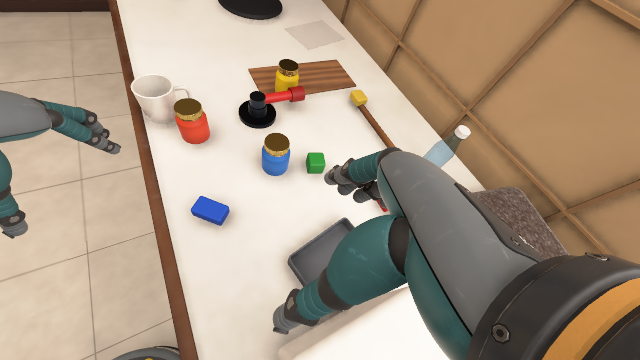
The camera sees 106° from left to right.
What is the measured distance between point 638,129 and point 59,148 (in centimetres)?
239.4

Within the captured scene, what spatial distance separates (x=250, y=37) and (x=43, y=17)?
2323 millimetres

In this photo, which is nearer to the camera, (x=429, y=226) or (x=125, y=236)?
(x=429, y=226)

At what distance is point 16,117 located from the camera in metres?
0.198

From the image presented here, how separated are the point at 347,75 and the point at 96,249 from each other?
4.750 ft

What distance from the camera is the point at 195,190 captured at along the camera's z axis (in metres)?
0.575

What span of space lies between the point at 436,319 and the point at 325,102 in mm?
826

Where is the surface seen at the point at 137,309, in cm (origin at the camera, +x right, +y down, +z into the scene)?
(-83.7, 59.4, 111.8)

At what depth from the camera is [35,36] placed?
1.836m

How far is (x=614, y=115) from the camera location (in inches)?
21.61

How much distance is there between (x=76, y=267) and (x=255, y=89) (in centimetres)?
122.9

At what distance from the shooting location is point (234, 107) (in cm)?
73.8

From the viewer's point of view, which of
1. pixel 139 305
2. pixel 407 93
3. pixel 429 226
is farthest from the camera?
pixel 139 305

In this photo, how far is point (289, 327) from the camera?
147 millimetres

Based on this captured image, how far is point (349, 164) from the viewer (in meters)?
0.180

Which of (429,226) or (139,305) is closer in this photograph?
(429,226)

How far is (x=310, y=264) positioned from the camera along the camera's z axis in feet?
1.767

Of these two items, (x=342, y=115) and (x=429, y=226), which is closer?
(x=429, y=226)

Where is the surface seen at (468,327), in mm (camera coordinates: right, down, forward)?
(38, 38, 63)

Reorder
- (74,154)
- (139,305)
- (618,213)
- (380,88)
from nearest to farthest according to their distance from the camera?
(618,213) < (380,88) < (139,305) < (74,154)

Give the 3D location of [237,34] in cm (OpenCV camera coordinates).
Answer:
(-31.6, -55.8, 93.5)

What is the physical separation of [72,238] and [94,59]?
1.437m

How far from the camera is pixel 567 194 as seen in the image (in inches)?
26.05
